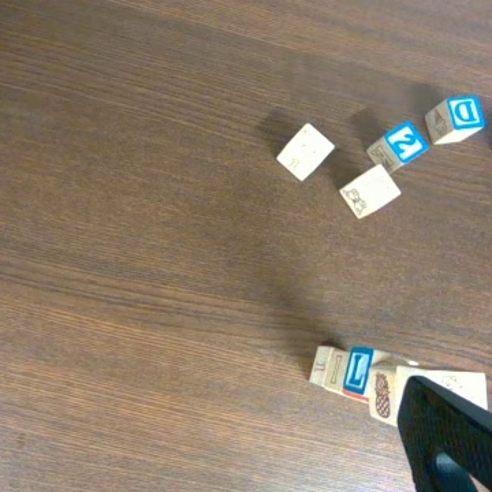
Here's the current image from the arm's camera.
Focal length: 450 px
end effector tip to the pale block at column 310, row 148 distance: 0.312 m.
